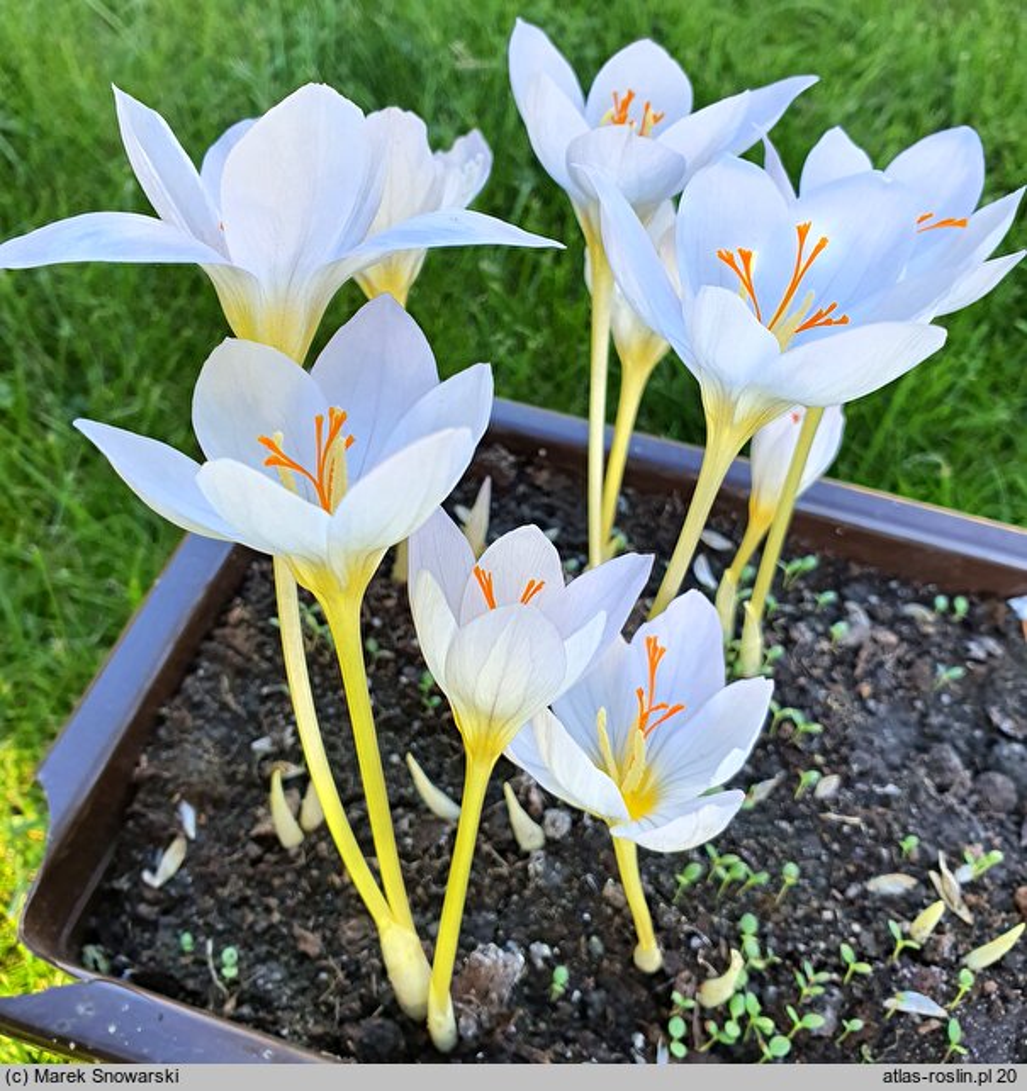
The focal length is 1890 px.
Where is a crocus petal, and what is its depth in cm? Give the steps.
Position in the image: (443, 236)
Opposite edges: (340, 262), (561, 243)
Size in the image = √((561 - 340)² + (262 - 243)²) = 222 px
Physical size ≈ 4.1 cm
Distance = focal length × physical size / size in the image = 1890 × 4.1 / 222 = 34.9 cm
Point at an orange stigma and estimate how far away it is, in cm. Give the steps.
Position in the image: (793, 284)
Opposite edges: (718, 250), (847, 321)
Size in the image = √((847 - 718)² + (321 - 250)²) = 147 px
Physical size ≈ 3.1 cm
Distance = focal length × physical size / size in the image = 1890 × 3.1 / 147 = 39.9 cm
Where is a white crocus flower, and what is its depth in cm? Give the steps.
Position in the image: (632, 156)
Opposite edges: (591, 564), (637, 44)
Size in the image = √((637 - 591)² + (564 - 44)²) = 522 px
Physical size ≈ 12.1 cm
Distance = focal length × physical size / size in the image = 1890 × 12.1 / 522 = 43.8 cm
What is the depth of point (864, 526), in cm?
56.8
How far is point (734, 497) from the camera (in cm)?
58.5
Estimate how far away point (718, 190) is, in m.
0.40
